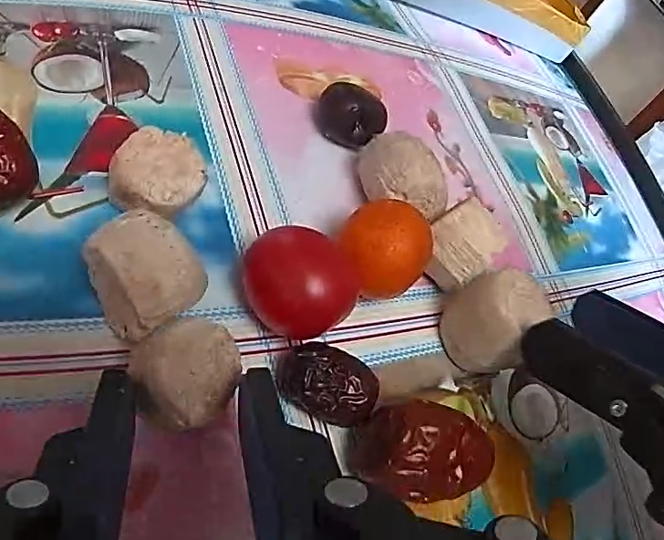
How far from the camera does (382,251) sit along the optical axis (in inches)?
6.56

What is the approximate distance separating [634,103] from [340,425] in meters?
1.42

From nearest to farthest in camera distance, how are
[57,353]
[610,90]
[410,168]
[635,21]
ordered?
[57,353] → [410,168] → [635,21] → [610,90]

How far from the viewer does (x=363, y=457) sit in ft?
0.48

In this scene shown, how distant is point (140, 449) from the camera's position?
123 millimetres

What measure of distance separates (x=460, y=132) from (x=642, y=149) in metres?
0.90

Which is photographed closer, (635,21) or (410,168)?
(410,168)

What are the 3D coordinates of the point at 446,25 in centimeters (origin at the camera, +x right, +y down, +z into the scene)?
(8.2, -15.6, 34.1)

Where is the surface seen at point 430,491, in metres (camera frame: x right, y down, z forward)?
(0.029, 0.059, 0.143)

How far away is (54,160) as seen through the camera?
147 millimetres

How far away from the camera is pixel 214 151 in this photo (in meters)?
0.18

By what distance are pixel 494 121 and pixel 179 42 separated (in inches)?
7.11

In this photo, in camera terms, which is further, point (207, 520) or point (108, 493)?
point (207, 520)

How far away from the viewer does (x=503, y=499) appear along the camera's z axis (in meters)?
0.17

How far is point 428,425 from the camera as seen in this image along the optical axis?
0.484ft

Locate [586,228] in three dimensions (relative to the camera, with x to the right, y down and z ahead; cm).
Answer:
(14.7, -2.1, 29.7)

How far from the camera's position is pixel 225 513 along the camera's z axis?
12.7 centimetres

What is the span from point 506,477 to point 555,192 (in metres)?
0.17

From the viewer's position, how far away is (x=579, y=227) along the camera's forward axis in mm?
293

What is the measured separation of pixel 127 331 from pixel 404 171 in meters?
0.11

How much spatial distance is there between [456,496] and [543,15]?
344 mm

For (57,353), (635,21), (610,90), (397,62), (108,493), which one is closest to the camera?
(108,493)

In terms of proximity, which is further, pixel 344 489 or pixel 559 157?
pixel 559 157
